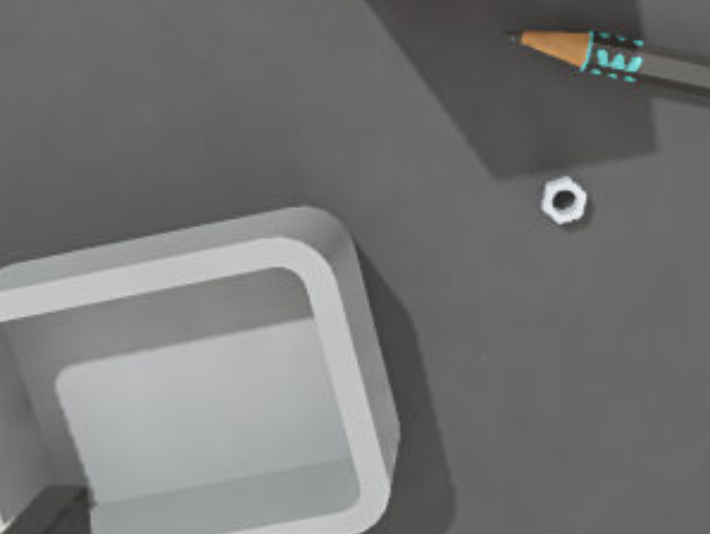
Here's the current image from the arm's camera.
[request] Compare the depth of the tray located at (x=170, y=392) and the pencil located at (x=706, y=77). Which is farther?
A. the pencil B. the tray
[reply] B.
[request] which is nearer, the point at (x=289, y=382) or the point at (x=251, y=258)
A. the point at (x=251, y=258) B. the point at (x=289, y=382)
[reply] A.
[request] Say how far the pencil located at (x=706, y=77) is from the nut located at (x=570, y=210).
A. 45 millimetres B. 75 millimetres C. 126 millimetres
[reply] A.
[request] Where along the depth axis is the nut located at (x=570, y=210), counting from the camera?
A. 105 millimetres B. 202 millimetres
[reply] B.
[request] Give me the depth of the point at (x=580, y=325).
A. 133 millimetres B. 214 millimetres C. 83 millimetres
[reply] B.
[request] Depth reading at the point at (x=287, y=189)?
A. 417 millimetres B. 214 millimetres C. 56 millimetres D. 109 millimetres
[reply] B.
[request] Along the viewing direction, how far away is the point at (x=70, y=118)?
A. 215 millimetres B. 146 millimetres
[reply] A.
[request] Depth to the point at (x=625, y=294), please.
A. 761 millimetres B. 210 millimetres C. 400 millimetres
[reply] B.
